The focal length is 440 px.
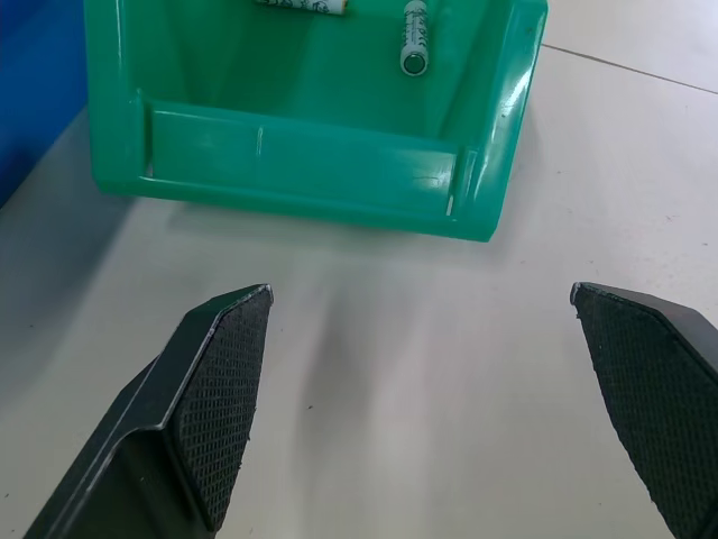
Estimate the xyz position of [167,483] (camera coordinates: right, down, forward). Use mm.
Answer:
(-25, 29, 60)

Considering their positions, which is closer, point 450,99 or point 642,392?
point 642,392

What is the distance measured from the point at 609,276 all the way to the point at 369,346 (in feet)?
0.34

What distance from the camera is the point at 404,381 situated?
145 mm

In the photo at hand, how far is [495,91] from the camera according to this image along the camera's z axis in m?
0.13

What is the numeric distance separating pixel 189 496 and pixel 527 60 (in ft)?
0.45

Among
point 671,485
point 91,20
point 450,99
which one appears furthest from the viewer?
point 450,99

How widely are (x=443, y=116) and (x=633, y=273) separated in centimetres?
10.0

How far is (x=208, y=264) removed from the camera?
15.4 cm

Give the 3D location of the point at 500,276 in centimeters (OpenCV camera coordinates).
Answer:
(5.6, 0.3, 16.8)

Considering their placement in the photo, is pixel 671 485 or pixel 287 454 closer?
pixel 671 485

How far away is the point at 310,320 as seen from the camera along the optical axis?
15.0 centimetres

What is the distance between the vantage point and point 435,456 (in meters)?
0.13

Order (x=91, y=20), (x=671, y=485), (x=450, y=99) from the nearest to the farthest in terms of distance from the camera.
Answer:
(x=671, y=485) < (x=91, y=20) < (x=450, y=99)

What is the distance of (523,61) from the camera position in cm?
12.7

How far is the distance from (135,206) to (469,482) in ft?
0.48

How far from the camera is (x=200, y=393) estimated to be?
0.07 metres

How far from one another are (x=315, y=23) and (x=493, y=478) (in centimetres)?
21.1

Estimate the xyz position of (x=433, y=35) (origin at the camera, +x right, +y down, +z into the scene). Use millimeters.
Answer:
(38, -110, 206)

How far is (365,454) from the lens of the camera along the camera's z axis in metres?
0.13

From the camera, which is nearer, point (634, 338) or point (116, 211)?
point (634, 338)

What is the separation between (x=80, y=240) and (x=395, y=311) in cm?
11.3

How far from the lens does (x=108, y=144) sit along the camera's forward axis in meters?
0.13
